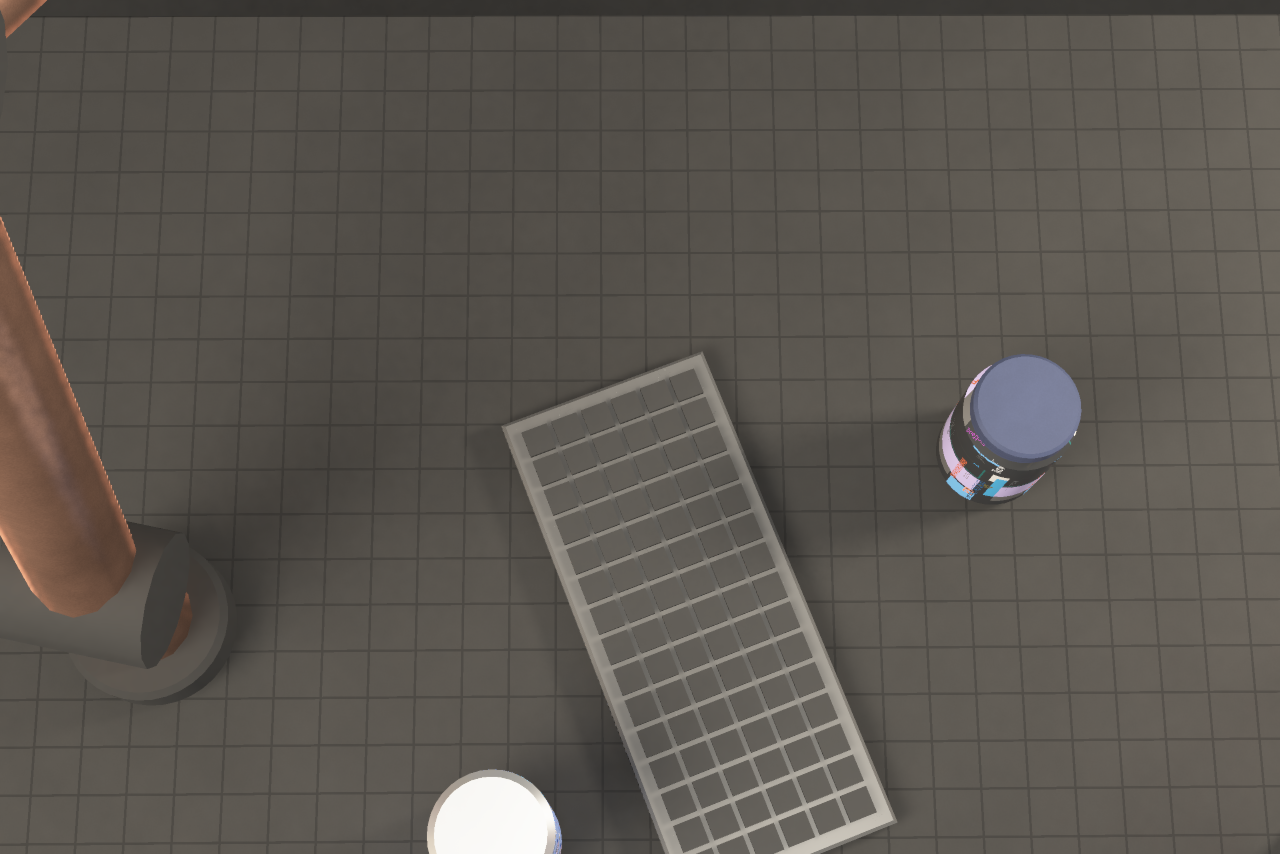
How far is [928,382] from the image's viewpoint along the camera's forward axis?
3.760 ft

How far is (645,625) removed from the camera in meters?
1.089

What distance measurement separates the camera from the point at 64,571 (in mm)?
884

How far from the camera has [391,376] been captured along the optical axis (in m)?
1.143

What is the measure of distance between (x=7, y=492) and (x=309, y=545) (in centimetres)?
31.9

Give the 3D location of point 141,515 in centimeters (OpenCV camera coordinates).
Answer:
(-29.8, 5.3, 111.9)

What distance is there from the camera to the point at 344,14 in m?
1.952

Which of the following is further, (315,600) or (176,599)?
(315,600)

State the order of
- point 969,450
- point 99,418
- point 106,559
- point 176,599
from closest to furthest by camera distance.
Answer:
1. point 106,559
2. point 176,599
3. point 969,450
4. point 99,418

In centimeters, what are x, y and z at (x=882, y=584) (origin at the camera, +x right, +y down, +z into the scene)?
(14.5, 9.4, 111.4)

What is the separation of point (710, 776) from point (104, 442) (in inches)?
16.35

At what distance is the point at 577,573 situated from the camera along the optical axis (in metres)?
1.097

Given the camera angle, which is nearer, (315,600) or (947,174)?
(315,600)

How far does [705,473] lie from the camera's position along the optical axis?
1.116 m

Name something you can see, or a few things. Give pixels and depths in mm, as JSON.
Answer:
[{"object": "keyboard", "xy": [696, 620], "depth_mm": 1093}]

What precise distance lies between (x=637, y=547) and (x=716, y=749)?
126 mm

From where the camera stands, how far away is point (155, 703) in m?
1.079

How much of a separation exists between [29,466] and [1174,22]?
78.5 centimetres
